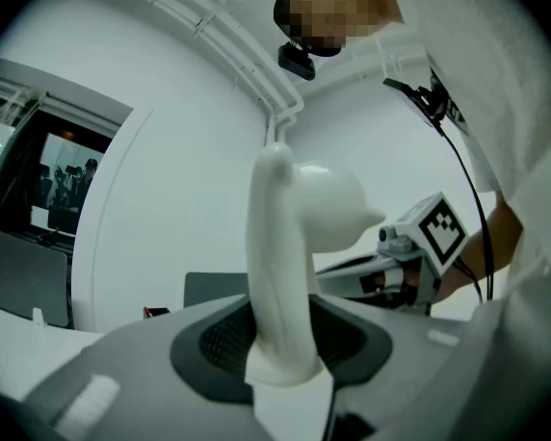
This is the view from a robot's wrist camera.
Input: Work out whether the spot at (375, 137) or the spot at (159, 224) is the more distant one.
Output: It would be the spot at (375, 137).
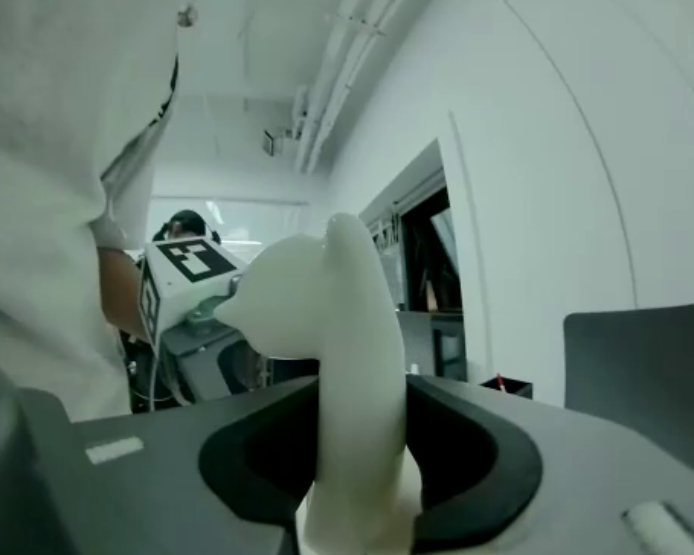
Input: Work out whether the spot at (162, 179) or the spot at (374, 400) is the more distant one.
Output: It would be the spot at (162, 179).
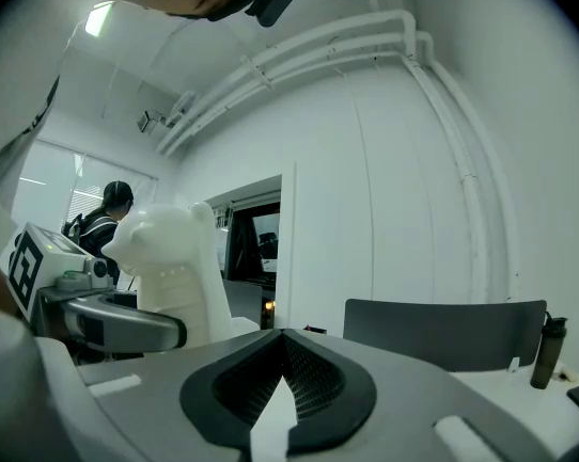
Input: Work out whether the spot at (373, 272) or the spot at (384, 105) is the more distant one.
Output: It would be the spot at (384, 105).
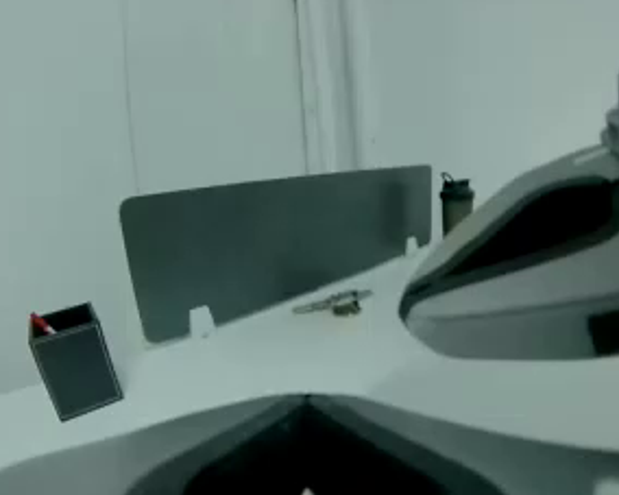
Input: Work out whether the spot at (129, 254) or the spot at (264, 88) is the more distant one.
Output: It would be the spot at (264, 88).
